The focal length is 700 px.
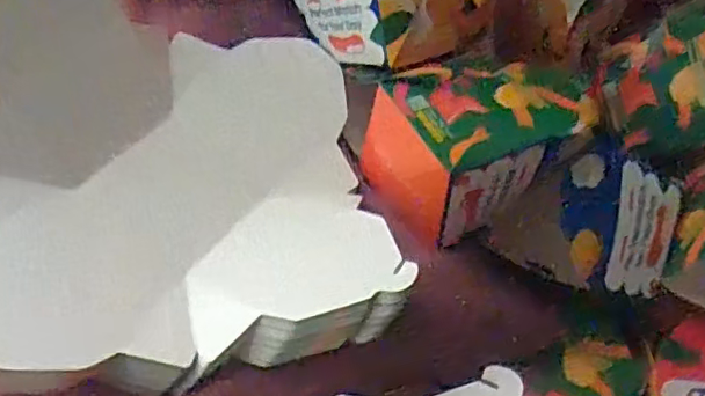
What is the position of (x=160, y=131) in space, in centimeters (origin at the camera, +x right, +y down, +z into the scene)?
(-12.7, -4.4, 46.1)

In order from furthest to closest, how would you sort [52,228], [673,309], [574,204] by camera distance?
[673,309] > [574,204] > [52,228]

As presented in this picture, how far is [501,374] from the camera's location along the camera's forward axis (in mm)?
423

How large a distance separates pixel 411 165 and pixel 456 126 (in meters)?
0.059

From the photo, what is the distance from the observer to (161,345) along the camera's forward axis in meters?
0.376

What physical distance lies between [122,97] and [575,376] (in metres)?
0.361

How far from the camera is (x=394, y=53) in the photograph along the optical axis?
0.456 metres

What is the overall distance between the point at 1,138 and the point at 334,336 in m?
0.218

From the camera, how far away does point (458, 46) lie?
18.72 inches

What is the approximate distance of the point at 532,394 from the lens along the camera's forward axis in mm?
477

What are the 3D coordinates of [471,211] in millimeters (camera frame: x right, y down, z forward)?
(76, 9, 449)

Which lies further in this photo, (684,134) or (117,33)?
(684,134)

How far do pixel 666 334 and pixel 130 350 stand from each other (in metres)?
0.365

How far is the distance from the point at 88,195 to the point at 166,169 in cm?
5.3

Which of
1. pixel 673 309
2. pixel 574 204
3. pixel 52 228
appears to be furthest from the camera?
pixel 673 309

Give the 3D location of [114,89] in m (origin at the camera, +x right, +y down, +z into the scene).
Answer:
(-0.152, -0.069, 0.446)

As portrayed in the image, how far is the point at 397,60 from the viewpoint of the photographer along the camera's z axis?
0.458 meters

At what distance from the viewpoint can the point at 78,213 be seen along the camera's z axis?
0.405 metres

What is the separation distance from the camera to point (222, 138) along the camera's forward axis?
473 mm

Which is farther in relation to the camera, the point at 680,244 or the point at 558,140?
the point at 680,244

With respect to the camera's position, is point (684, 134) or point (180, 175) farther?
point (684, 134)

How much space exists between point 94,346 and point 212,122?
0.177 meters

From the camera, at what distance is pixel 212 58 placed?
1.612ft
